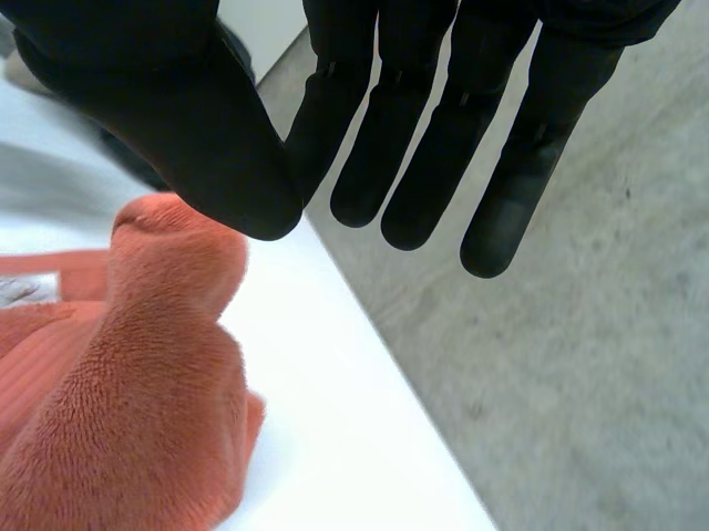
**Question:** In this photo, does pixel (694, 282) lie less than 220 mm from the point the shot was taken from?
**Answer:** No

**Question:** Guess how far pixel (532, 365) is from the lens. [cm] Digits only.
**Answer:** 63.0

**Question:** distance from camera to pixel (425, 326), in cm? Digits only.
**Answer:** 72.1

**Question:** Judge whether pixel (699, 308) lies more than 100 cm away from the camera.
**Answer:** No

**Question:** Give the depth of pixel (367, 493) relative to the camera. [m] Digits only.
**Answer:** 0.464

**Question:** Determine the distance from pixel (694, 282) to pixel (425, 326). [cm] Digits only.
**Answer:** 36.3

